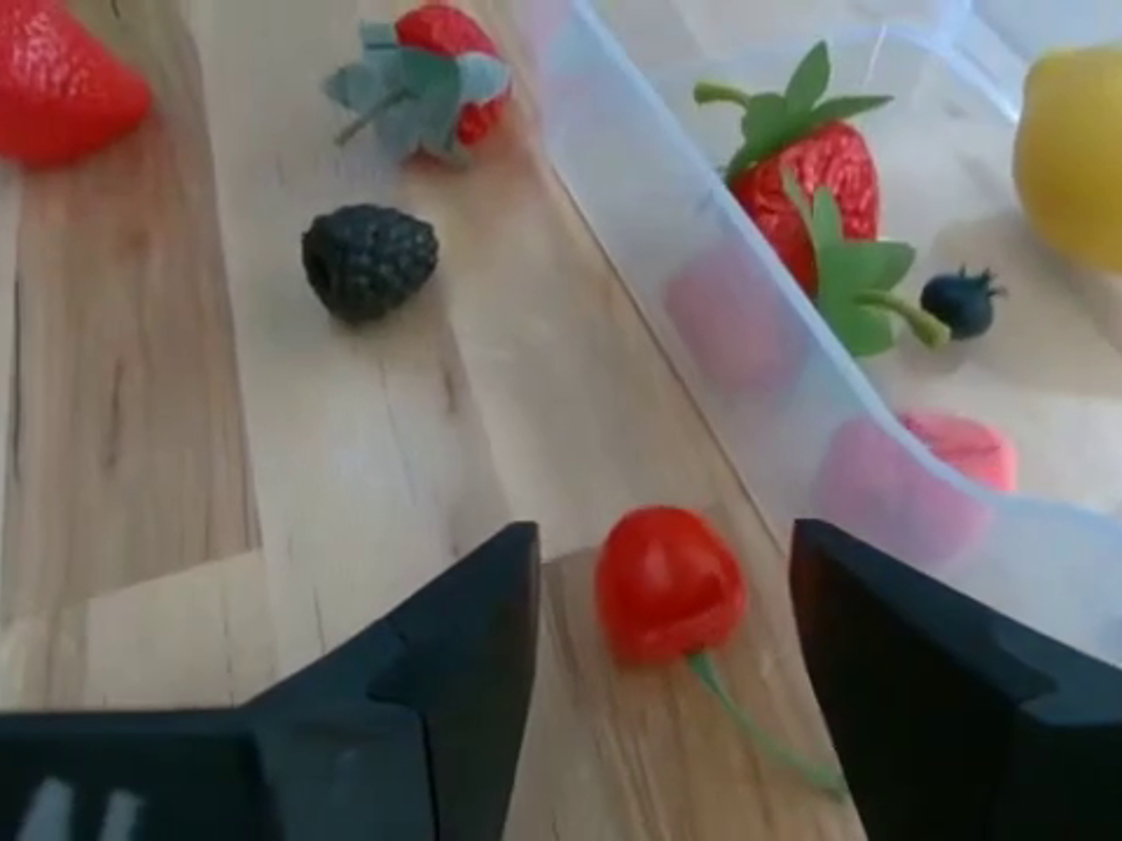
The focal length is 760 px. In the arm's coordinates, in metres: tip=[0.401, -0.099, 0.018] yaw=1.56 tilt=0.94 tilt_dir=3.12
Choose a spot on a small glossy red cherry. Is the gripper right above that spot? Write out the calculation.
Small glossy red cherry: pixel (665, 580)
Spot straight below the gripper: (668, 578)
Gap right in the picture ≈ -0.001 m
Gap up in the picture ≈ 0.000 m
Picture right, in the arm's axes = (cos(yaw), sin(yaw)) = (cos(1.56), sin(1.56)) = (0.011, 1.000)
Picture up, in the arm's axes = (-sin(yaw), cos(yaw)) = (-1.000, 0.011)
Move = gap right * picture right + gap up * picture up = -0.001 * (0.011, 1.000) + 0.000 * (-1.000, 0.011) = (0.000, -0.001) m
Target = tip + move = (0.401, -0.099) + (0.000, -0.001) = (0.401, -0.100) m
Distance to move = sqrt(0.000^2 + (-0.001)^2) = 0.001 m
Lined up (within 0.02 m)? 0.001 < 0.02, so yes
